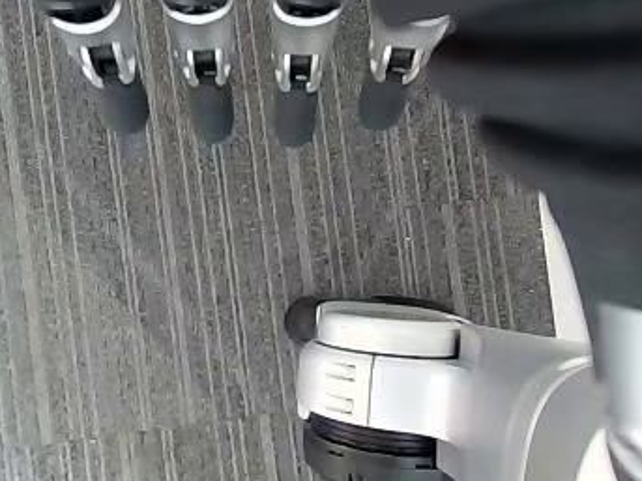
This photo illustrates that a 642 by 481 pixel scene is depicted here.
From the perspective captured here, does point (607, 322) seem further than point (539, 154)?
Yes

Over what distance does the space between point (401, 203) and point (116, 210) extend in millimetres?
326

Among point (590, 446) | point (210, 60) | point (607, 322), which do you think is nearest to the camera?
point (607, 322)

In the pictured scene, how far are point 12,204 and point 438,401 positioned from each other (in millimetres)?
538

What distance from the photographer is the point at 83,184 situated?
65.7 cm

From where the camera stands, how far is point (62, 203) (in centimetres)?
65.4

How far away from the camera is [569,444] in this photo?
0.717 ft

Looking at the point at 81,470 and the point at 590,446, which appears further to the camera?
the point at 81,470

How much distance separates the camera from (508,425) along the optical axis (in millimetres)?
264

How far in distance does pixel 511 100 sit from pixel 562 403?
17.9cm

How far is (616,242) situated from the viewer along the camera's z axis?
0.10 meters

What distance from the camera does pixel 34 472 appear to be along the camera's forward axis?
634 millimetres

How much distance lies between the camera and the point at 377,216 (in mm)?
680

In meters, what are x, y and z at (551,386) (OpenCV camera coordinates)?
(0.093, 0.060, 0.241)

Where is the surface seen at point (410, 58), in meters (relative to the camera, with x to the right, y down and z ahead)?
(0.026, -0.054, 0.178)

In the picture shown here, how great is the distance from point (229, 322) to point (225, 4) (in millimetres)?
550

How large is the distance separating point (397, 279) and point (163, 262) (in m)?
0.27

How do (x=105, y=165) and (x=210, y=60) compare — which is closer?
(x=210, y=60)

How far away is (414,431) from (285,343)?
0.33 m

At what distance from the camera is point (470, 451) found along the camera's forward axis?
0.30 metres

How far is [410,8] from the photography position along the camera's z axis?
7.3 centimetres

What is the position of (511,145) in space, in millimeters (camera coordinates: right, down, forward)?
(30, -15, 94)

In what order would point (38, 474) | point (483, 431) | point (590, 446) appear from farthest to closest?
1. point (38, 474)
2. point (483, 431)
3. point (590, 446)
